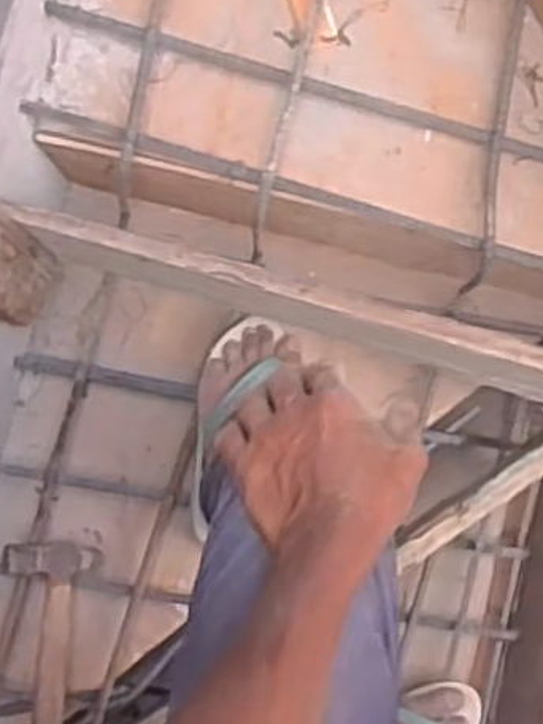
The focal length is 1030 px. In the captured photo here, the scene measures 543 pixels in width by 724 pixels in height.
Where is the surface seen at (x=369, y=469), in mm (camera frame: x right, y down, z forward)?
(57, 63, 598)

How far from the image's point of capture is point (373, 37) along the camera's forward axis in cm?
103.5

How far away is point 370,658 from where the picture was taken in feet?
1.968

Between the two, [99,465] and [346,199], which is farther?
[99,465]

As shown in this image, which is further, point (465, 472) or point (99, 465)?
point (465, 472)

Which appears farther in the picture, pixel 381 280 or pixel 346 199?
pixel 381 280

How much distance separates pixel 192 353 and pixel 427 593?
1.453 ft

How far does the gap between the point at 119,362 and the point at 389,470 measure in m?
0.633

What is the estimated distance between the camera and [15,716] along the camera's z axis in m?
1.180

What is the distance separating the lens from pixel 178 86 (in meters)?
1.017

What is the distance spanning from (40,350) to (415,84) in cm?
51.8

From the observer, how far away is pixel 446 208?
100.1 cm

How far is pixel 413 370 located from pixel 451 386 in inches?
2.21

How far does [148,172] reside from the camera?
1.019m

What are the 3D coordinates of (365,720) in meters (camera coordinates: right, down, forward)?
(0.054, 0.203, 0.578)

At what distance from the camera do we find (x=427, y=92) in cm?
104.5

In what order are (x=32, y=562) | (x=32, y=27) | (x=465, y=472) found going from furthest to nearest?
1. (x=465, y=472)
2. (x=32, y=562)
3. (x=32, y=27)

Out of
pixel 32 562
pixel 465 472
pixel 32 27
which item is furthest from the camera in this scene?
pixel 465 472

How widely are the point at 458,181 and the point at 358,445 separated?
479mm

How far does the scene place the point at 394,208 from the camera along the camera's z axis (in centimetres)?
101.3

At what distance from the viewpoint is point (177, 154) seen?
0.989 metres

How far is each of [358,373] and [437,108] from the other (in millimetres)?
298

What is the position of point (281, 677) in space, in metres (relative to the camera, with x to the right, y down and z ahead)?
(0.005, 0.147, 0.478)
